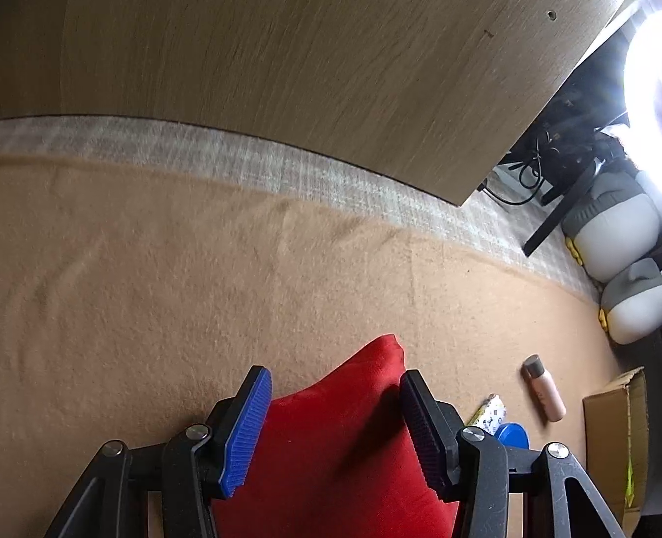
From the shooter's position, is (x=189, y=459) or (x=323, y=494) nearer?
(x=189, y=459)

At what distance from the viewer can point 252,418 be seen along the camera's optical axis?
3.60 inches

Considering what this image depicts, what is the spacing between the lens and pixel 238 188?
0.198 m

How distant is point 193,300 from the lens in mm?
155

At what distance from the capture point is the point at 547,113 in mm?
289

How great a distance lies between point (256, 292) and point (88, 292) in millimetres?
102

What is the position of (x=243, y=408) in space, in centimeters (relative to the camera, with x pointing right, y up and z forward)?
(-2.8, -4.3, 8.5)

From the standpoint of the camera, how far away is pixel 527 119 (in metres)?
0.210

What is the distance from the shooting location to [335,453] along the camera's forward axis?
102 mm

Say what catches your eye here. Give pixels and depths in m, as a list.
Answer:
- red cloth pouch [334,451]: 0.102 m

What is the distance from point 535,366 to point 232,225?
28.1 centimetres

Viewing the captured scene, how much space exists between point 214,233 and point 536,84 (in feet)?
0.947

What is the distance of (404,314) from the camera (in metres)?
0.206

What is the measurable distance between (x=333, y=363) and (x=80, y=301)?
15.3cm

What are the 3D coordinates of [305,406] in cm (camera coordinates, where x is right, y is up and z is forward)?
(-1.1, -5.7, 11.6)

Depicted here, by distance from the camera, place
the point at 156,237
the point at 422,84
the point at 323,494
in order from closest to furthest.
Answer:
the point at 323,494, the point at 156,237, the point at 422,84

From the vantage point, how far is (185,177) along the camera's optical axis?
7.31 inches

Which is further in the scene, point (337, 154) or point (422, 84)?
point (337, 154)
